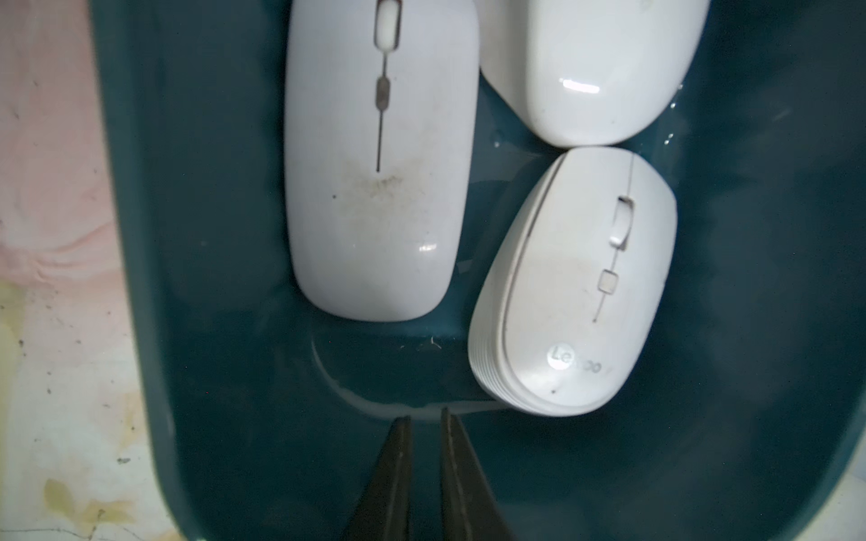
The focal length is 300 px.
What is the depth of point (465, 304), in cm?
12.7
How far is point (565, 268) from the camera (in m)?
0.100
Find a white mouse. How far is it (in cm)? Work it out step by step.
Location: (383, 62)
Endpoints: (285, 158), (470, 161)
Size in the image = √((470 - 285)² + (161 - 158)²) = 185 px
True size ≈ 5.5 cm
Distance = focal length × true size / size in the image = 300 × 5.5 / 185 = 8.9 cm
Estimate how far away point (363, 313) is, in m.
0.104
